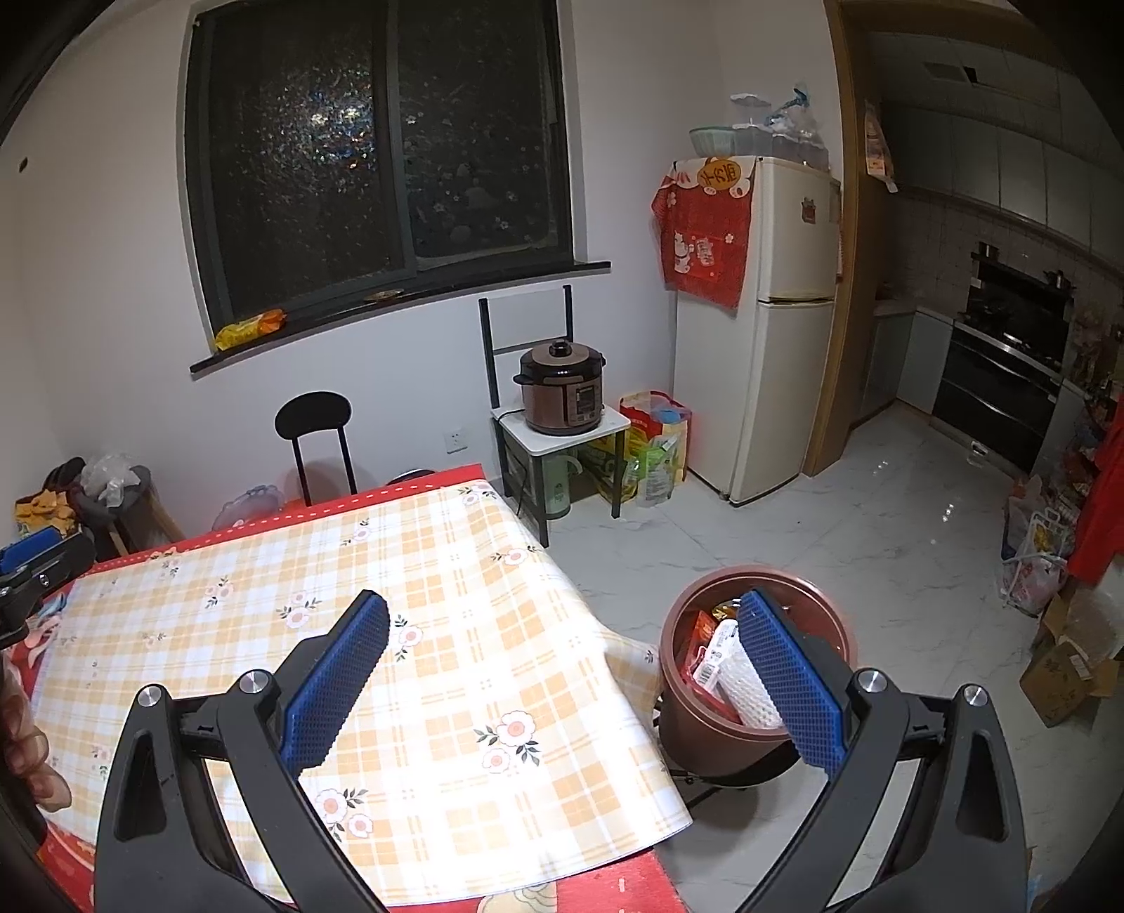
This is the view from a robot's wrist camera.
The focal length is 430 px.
For a grab at the centre of this view, which way should the robot correct to get the fridge at (747,366), left or right?
right
Turned upside down by a half turn, would the image show the fridge at (747,366) in its left half?
yes
